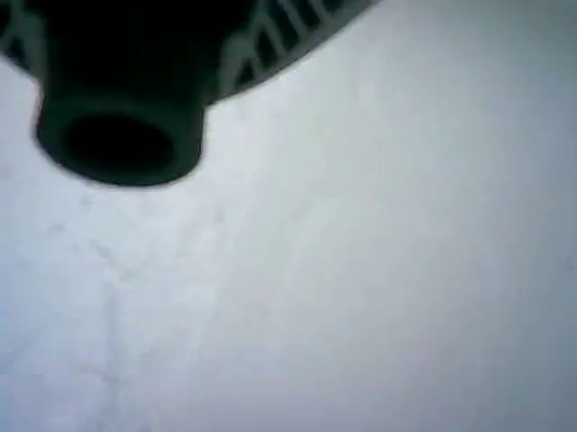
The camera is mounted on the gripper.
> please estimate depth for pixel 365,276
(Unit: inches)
10.0 inches
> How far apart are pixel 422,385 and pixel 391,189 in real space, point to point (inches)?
5.3 inches
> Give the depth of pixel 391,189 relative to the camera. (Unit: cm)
24.6 centimetres
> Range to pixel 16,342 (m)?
0.250 metres
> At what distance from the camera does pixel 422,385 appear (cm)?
27.1 centimetres
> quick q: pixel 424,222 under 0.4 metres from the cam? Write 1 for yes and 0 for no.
1
